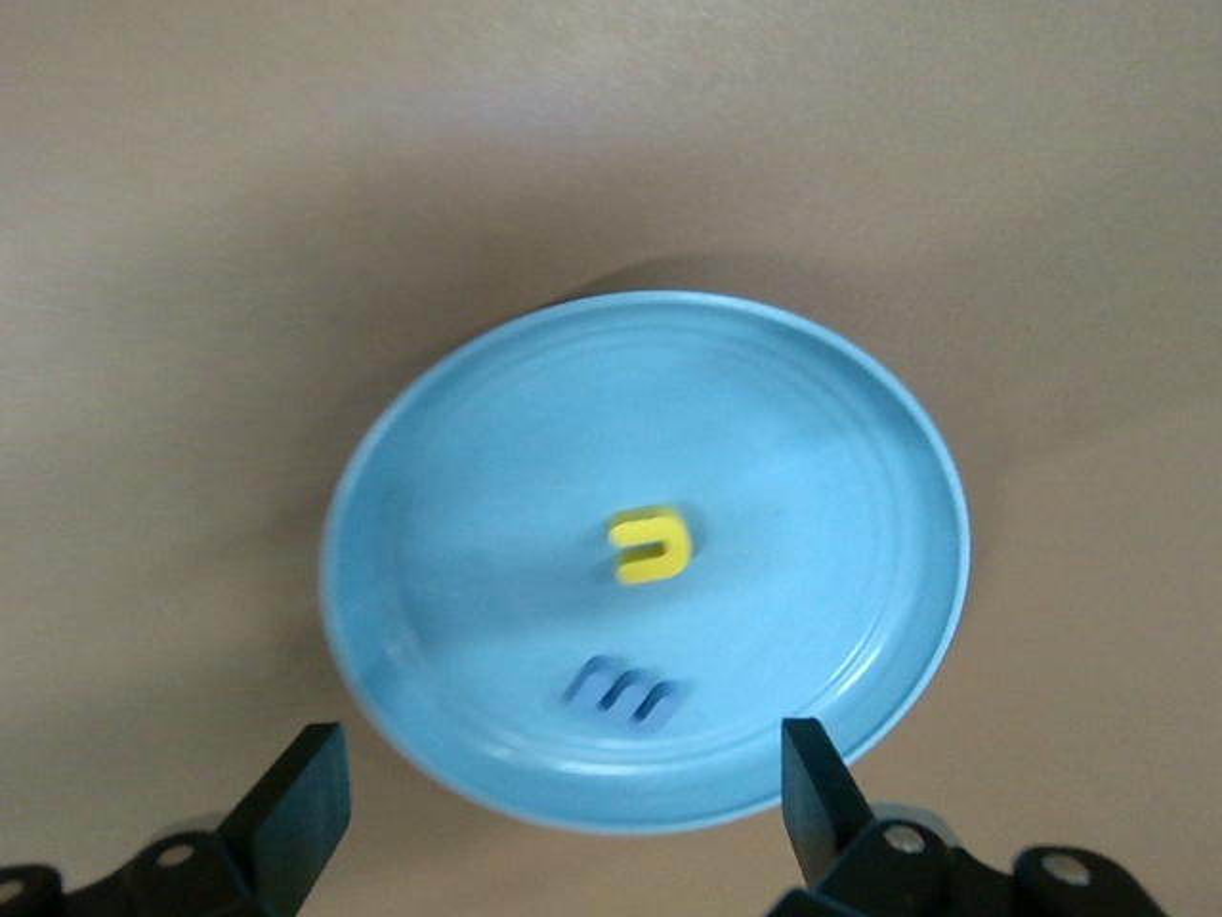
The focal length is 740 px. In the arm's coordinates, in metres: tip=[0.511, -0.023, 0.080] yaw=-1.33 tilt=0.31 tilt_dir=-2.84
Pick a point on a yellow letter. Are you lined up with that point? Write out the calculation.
Yellow letter: at (650, 545)
Where the gripper would land: (573, 537)
Error right in the picture: about 0.025 m
Error up in the picture: about -0.003 m
Picture right, in the arm's axes = (cos(yaw), sin(yaw)) = (cos(-1.33), sin(-1.33)) = (0.238, -0.971)
Picture up, in the arm's axes = (-sin(yaw), cos(yaw)) = (0.971, 0.238)
Move = error right * picture right + error up * picture up = 0.025 * (0.238, -0.971) + (-0.003) * (0.971, 0.238) = (0.003, -0.025) m
Target = tip + move = (0.511, -0.023) + (0.003, -0.025) = (0.514, -0.048) m
Distance to move = sqrt(0.003^2 + (-0.025)^2) = 0.025 m
Lined up (within 0.02 m)? 0.025 >= 0.02, so no
